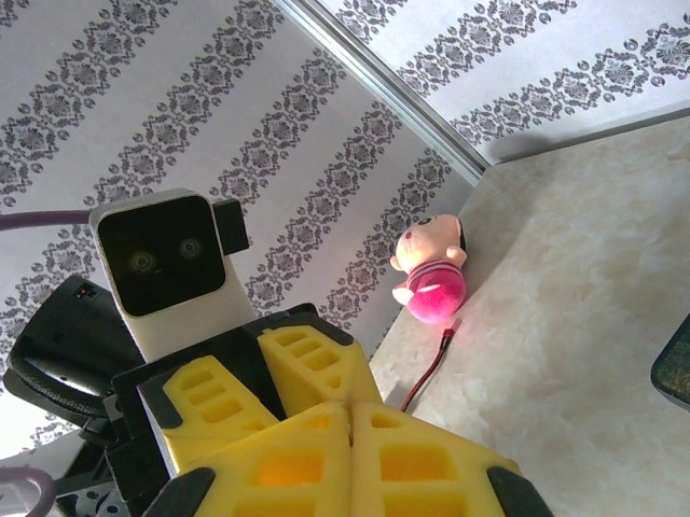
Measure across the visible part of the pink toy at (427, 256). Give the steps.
True size ≈ 16.0 cm
Endpoints: (425, 219), (433, 323)
Size in the image = √((433 - 425)² + (323 - 219)²) = 104 px
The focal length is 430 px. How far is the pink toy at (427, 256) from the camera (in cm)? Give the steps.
Distance from the camera = focal length × true size / size in the image = 430 × 16.0 / 104 = 66.2 cm
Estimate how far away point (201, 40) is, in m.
0.66
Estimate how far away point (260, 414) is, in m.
0.11
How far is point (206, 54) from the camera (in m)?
0.67
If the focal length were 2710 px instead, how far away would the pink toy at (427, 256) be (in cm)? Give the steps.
Distance from the camera = focal length × true size / size in the image = 2710 × 16.0 / 104 = 416.9 cm
